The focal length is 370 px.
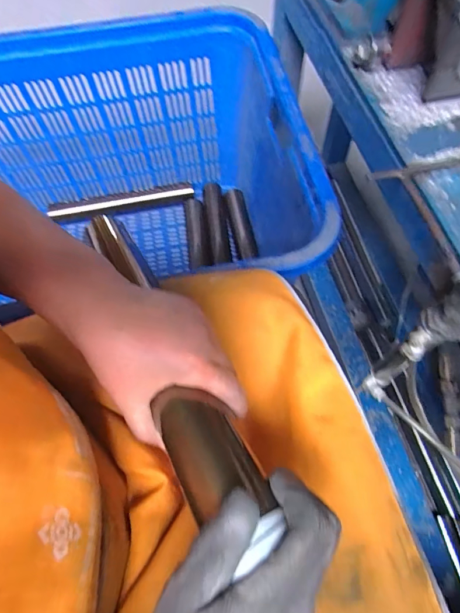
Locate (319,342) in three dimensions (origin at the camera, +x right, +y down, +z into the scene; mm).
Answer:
(82, 35, 339)

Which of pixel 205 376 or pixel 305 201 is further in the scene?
pixel 305 201

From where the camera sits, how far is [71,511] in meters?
0.218

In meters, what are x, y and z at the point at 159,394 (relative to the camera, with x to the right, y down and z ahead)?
(-0.049, 0.064, 0.264)

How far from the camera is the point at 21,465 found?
0.190 meters

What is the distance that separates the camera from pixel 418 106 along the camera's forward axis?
42.8 cm

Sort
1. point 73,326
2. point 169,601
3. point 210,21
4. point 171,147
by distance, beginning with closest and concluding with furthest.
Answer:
point 169,601 → point 73,326 → point 210,21 → point 171,147

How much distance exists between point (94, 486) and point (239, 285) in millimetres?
218

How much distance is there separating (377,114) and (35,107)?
70.2 centimetres

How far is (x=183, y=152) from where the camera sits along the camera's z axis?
96.0cm

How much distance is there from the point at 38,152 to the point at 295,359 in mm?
846

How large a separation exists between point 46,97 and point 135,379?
2.531ft

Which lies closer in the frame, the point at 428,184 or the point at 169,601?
the point at 169,601

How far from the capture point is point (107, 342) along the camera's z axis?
10.03 inches

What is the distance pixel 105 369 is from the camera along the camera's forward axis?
258mm

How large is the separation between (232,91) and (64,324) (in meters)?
0.765

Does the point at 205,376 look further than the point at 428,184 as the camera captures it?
No

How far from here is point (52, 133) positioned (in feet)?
2.824

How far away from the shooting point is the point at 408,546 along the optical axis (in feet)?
0.820

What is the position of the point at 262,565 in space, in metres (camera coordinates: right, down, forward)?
(0.016, 0.130, 0.178)

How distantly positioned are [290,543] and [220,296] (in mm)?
234

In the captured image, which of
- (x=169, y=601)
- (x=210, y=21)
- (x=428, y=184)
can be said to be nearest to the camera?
(x=169, y=601)

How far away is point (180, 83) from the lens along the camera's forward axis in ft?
2.668
